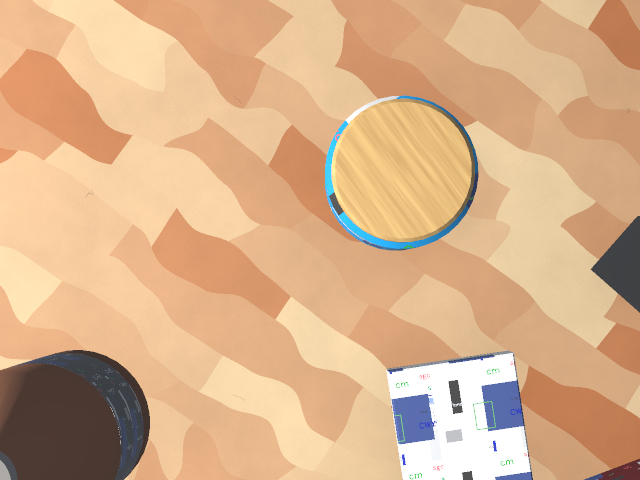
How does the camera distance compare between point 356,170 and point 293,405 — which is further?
point 293,405

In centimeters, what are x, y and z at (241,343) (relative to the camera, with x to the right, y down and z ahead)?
(-4.7, 6.2, 106.3)

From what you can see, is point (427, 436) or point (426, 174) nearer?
point (426, 174)

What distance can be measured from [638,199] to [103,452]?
39.3 centimetres

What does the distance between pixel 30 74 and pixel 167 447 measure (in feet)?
0.786

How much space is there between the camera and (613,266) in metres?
1.026

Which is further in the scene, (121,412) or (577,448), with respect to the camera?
(577,448)

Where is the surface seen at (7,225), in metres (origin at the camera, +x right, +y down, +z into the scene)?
(-0.188, -0.009, 1.065)

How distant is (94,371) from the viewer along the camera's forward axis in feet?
3.139

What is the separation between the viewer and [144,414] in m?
1.035

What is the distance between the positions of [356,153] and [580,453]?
0.807ft

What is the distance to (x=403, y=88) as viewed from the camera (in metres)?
1.066

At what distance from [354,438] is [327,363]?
0.048 meters

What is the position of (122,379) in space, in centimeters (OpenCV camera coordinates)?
(-11.3, 8.0, 101.3)

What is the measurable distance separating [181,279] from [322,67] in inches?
6.04

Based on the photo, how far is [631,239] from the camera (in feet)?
3.368

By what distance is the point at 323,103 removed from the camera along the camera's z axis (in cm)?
106.6

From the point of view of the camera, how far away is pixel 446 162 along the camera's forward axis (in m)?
0.956

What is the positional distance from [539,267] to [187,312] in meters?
0.214

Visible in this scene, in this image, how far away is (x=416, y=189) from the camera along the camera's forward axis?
3.136 ft

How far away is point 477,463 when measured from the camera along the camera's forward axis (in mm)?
1032
